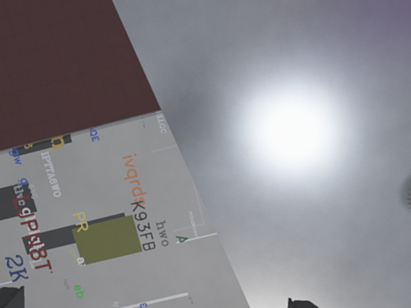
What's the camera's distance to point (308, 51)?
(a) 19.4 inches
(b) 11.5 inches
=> (b) 11.5 inches
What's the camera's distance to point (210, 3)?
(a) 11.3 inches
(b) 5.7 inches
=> (a) 11.3 inches
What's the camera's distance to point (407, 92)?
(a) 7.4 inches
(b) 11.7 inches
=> (b) 11.7 inches
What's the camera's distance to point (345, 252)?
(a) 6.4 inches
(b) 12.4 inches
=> (b) 12.4 inches
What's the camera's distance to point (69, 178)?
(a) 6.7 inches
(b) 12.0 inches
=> (b) 12.0 inches
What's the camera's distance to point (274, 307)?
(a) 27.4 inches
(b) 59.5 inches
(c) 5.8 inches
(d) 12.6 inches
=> (d) 12.6 inches
